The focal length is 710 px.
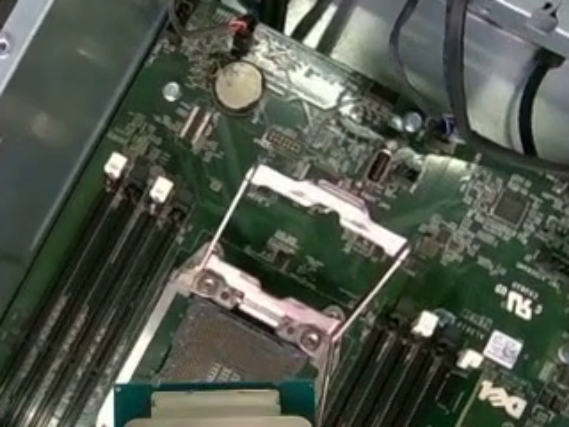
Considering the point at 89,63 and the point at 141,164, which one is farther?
the point at 141,164

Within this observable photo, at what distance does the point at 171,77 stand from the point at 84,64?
0.074 m

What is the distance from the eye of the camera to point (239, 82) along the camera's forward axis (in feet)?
0.955

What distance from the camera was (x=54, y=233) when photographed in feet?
0.919

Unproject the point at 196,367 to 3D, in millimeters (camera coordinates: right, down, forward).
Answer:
(-36, 62, 282)

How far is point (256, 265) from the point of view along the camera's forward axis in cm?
29.1

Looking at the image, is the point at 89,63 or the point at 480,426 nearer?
the point at 89,63

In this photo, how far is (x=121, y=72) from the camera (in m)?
0.276

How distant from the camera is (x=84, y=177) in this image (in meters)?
0.283

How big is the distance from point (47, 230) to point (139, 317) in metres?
0.052

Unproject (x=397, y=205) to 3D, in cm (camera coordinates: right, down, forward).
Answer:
(4.5, -0.3, 30.1)

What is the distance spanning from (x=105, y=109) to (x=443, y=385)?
0.174m

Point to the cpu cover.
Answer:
(345, 210)

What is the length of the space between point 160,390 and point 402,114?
0.188m

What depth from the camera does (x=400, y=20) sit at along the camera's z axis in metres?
0.319

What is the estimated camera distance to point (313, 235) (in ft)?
0.970

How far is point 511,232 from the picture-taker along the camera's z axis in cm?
30.6

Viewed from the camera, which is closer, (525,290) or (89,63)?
(89,63)
